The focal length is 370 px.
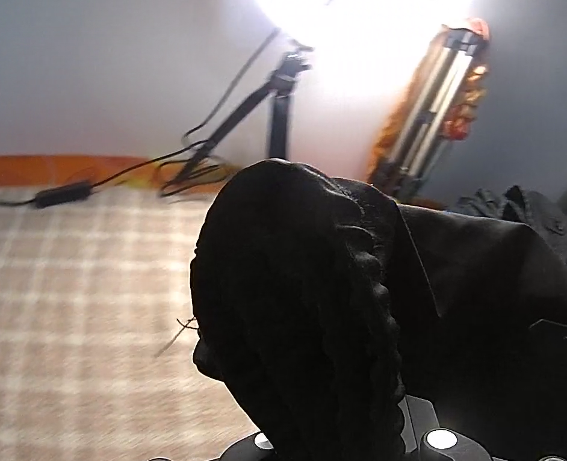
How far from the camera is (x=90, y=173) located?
413 mm

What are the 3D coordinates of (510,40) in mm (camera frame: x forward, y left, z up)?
(476, -357, 337)

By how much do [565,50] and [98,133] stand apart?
31.19 inches

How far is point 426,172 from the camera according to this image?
518 millimetres

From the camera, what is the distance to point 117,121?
1.445 ft

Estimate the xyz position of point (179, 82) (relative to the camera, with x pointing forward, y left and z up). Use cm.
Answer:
(43.0, 13.7, 18.7)

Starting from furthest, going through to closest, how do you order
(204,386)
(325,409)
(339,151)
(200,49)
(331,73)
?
(339,151) > (331,73) > (200,49) > (204,386) > (325,409)

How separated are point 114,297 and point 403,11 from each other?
1.557ft

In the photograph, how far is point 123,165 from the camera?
448 mm

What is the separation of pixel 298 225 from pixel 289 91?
1.205ft

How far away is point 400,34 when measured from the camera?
440 mm

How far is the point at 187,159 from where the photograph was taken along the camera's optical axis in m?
0.46

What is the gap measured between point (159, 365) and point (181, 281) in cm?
8.9

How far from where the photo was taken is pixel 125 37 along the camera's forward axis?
0.38 metres

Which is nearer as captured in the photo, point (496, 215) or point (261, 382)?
point (261, 382)

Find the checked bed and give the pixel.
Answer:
[32, 325]

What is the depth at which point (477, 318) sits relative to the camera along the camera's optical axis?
0.14m

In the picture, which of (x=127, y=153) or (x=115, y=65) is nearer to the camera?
(x=115, y=65)
